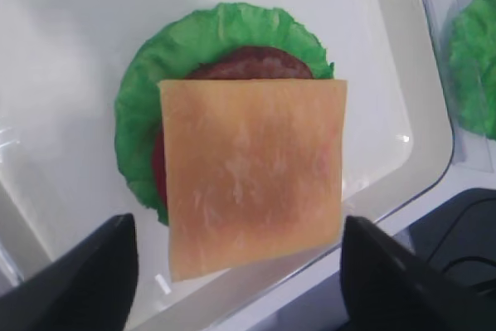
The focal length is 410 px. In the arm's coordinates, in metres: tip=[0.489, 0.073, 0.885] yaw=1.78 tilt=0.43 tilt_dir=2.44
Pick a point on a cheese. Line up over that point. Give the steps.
Cheese: pixel (254, 145)
Going straight down, the gripper lands at: (195, 191)
Offset right in the picture ~ 0.026 m
Offset up in the picture ~ 0.018 m
Picture right, in the arm's axes = (cos(yaw), sin(yaw)) = (cos(1.78), sin(1.78)) = (-0.208, 0.978)
Picture up, in the arm's axes = (-sin(yaw), cos(yaw)) = (-0.978, -0.208)
Move = offset right * picture right + offset up * picture up = 0.026 * (-0.208, 0.978) + 0.018 * (-0.978, -0.208) = (-0.023, 0.022) m
New position = tip + move = (0.489, 0.073) + (-0.023, 0.022) = (0.466, 0.095) m
Length of the move = sqrt((-0.023)**2 + 0.022**2) = 0.032 m
Already lined up (within 0.02 m)? 0.032 >= 0.02, so no
